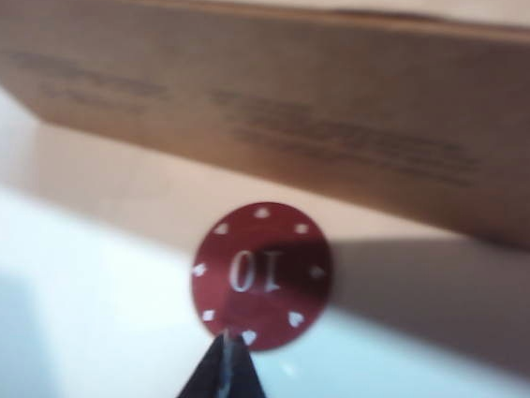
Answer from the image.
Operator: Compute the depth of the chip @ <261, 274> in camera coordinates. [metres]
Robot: Maybe 0.112 m.
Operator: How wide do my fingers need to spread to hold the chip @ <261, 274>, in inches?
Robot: Maybe 1.5 in.
